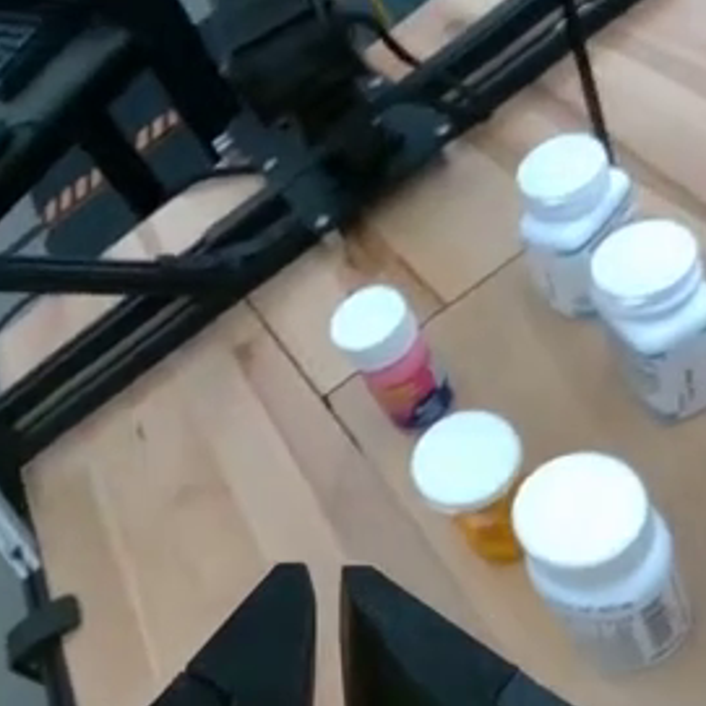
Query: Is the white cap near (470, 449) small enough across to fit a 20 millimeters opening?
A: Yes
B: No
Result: B
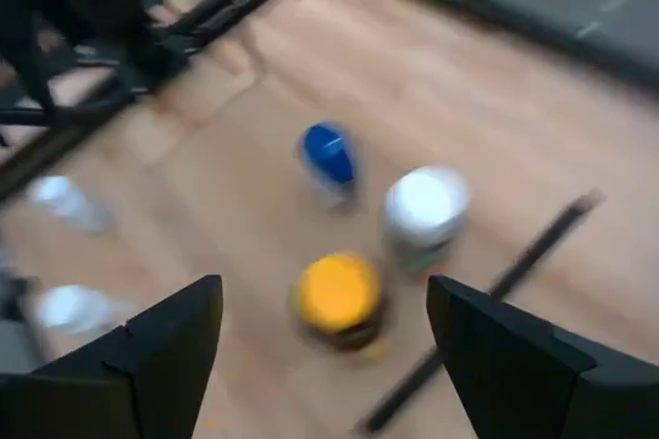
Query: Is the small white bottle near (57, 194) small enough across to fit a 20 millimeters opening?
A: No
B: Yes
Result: A
